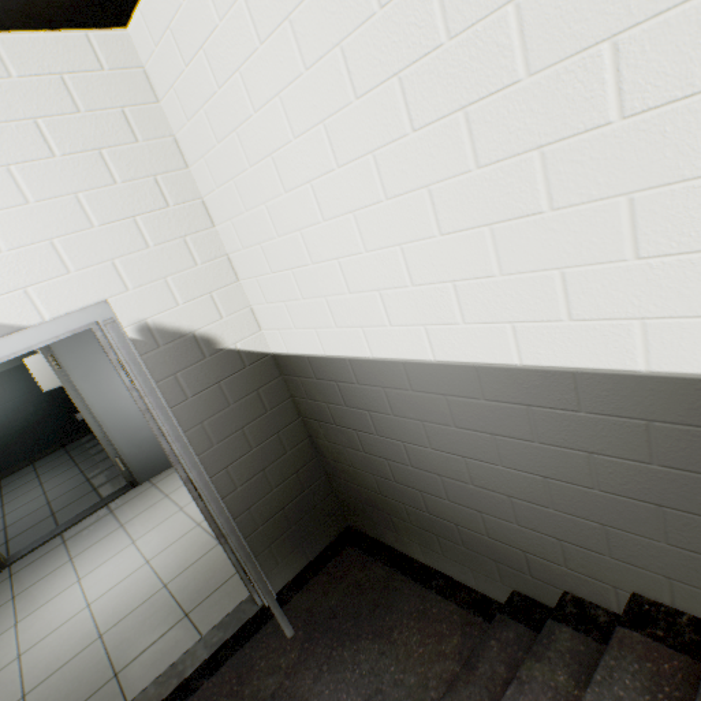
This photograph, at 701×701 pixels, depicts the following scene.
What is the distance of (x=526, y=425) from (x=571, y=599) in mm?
899

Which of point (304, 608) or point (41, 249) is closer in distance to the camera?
point (41, 249)

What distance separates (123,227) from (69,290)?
424 millimetres

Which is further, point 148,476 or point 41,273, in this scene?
point 148,476

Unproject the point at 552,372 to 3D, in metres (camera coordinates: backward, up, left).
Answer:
(-1.44, -0.08, -0.69)

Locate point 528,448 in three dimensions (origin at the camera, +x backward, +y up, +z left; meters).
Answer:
(-1.67, -0.39, -0.71)

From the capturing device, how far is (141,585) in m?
3.61

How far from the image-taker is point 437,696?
1.98 meters

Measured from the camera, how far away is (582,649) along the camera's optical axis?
162 centimetres

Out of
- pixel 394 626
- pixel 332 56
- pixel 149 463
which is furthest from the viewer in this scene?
pixel 149 463

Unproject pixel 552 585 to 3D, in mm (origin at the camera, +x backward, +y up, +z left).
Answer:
(-1920, -1101, -948)

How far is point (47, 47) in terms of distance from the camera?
7.26 ft

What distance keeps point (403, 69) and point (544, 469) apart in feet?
4.84

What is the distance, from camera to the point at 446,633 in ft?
7.38

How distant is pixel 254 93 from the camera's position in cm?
192

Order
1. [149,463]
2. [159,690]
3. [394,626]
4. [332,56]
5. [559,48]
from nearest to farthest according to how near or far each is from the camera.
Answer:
[559,48]
[332,56]
[394,626]
[159,690]
[149,463]

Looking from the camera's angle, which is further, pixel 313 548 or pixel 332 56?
pixel 313 548

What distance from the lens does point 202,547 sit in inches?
149

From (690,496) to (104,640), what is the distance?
379 cm

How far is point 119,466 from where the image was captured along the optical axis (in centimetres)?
535

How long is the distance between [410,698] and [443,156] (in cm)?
239

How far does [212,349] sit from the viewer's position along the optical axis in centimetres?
269

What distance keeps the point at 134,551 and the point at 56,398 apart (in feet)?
17.3
